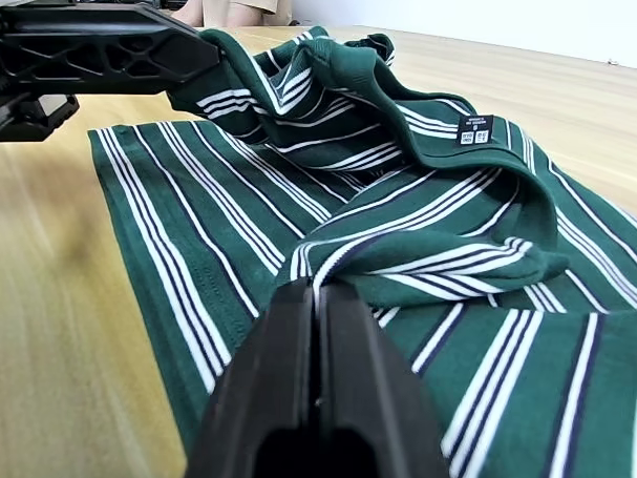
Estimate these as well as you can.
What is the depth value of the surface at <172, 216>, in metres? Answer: 0.155
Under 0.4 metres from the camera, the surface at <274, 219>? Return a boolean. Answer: true
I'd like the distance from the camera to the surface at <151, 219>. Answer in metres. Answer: 0.152
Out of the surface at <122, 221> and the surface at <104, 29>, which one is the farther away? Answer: surface at <122, 221>
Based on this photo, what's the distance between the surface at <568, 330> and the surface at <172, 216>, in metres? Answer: 0.163
